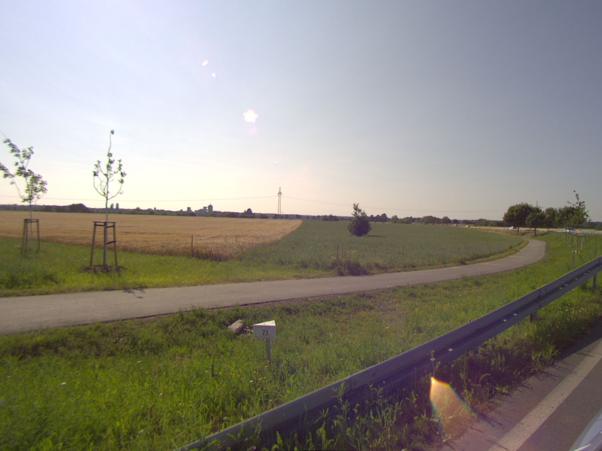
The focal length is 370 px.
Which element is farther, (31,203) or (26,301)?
(31,203)

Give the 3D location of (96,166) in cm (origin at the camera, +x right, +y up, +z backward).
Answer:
(-754, 211, -1411)

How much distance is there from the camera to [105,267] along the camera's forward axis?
13.8m

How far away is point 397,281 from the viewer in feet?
46.6

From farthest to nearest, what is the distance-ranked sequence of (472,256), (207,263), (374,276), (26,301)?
(472,256) → (207,263) → (374,276) → (26,301)

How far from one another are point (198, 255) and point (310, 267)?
611cm

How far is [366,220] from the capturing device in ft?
248

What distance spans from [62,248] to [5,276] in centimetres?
1328

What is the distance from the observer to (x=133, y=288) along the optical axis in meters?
10.2

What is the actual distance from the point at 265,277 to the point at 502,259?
25756mm

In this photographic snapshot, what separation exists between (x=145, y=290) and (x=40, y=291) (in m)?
2.33

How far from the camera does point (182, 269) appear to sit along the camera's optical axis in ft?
49.7

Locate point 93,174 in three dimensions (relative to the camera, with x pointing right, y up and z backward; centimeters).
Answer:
(-736, 177, -1363)

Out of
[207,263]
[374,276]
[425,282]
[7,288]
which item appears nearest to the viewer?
[7,288]

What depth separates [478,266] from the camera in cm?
2337

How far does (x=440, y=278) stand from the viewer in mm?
15768

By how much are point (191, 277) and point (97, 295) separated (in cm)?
382

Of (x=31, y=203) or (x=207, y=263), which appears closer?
(x=207, y=263)

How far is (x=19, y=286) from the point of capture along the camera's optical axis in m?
9.61

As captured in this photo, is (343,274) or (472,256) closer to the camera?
(343,274)

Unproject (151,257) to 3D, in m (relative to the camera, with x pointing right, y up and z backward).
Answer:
(-7.46, -1.52, -19.00)

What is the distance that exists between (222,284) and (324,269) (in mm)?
6389

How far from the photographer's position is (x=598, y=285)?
806cm
